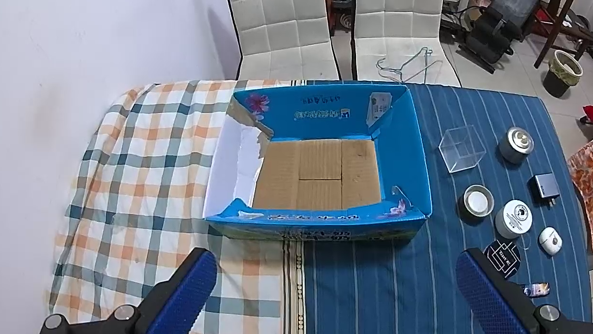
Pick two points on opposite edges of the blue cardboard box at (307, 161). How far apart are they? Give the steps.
Real size: about 34.7 cm
Endpoints: (212, 164), (425, 159)
Apparent size = sqrt((425 - 212)^2 + (164 - 159)^2) = 213 px
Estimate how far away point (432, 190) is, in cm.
53.2
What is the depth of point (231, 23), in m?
1.365
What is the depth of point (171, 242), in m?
0.490
